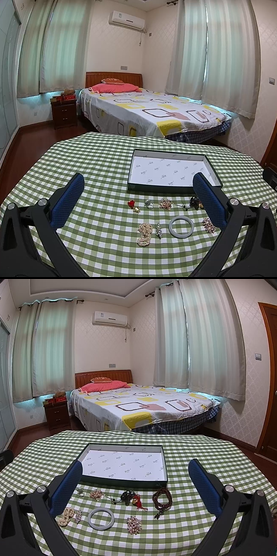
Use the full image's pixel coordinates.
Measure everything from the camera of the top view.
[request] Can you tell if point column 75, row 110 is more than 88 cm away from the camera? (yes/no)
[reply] Yes
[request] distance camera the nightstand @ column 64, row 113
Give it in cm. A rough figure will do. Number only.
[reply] 196
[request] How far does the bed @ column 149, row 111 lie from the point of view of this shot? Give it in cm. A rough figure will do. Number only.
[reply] 105
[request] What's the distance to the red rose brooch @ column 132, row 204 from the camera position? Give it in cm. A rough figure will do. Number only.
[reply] 34
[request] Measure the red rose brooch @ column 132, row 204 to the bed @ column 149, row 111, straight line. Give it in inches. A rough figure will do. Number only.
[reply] 33
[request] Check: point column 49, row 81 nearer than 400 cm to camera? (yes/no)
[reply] Yes
